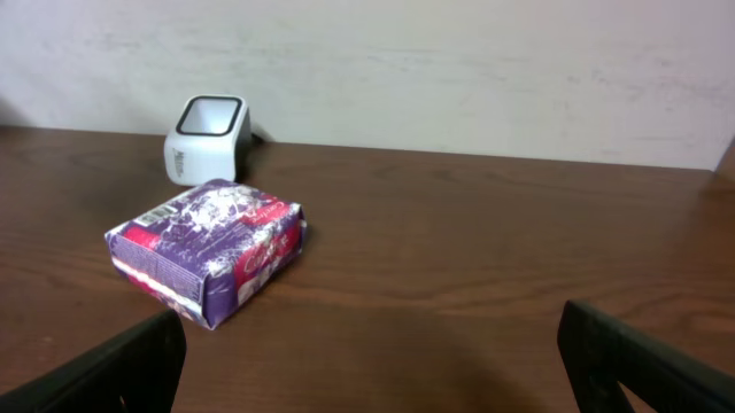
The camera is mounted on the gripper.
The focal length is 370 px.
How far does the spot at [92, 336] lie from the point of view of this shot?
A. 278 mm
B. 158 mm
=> A.
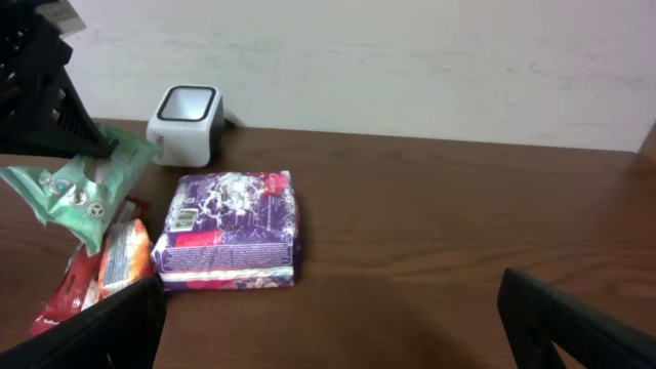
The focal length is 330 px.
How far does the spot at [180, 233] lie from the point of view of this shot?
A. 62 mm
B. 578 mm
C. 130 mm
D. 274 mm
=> D.
